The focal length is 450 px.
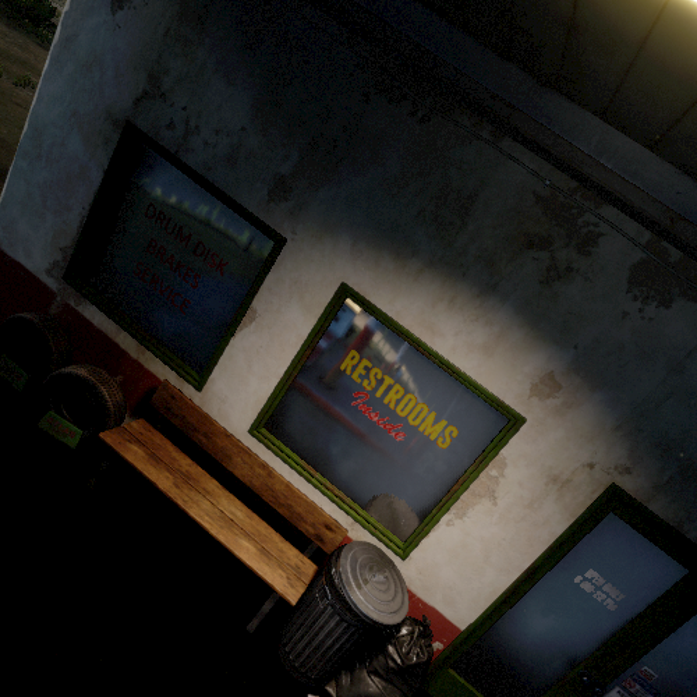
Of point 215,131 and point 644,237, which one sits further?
point 215,131

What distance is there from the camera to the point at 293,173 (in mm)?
3540

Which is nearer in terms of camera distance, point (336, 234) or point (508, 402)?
point (508, 402)

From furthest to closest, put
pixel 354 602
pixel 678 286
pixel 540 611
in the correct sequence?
pixel 540 611
pixel 354 602
pixel 678 286

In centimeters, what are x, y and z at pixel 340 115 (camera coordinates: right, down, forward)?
(-4, -169, 335)

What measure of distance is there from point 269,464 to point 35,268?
297 cm

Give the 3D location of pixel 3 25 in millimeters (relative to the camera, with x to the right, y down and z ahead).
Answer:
(-13981, -13126, 20104)

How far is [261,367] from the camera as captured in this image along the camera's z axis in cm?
387

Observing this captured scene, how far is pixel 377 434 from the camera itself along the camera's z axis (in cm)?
364

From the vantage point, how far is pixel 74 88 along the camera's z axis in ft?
13.5

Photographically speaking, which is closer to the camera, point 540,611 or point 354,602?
point 354,602

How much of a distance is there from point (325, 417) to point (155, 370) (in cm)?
168

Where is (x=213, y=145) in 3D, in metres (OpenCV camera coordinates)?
(-1.05, -1.61, 3.74)

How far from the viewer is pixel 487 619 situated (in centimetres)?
353

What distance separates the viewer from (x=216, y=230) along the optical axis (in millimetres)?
3899

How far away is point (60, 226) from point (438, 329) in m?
3.62

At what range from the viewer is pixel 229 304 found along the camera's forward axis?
395cm

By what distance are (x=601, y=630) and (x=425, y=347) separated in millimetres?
2617

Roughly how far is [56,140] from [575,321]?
4.64m

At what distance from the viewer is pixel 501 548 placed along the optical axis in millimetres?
3344

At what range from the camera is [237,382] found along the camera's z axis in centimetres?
397

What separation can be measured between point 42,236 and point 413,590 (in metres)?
4.67

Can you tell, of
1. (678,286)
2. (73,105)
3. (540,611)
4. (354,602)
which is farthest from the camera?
(73,105)
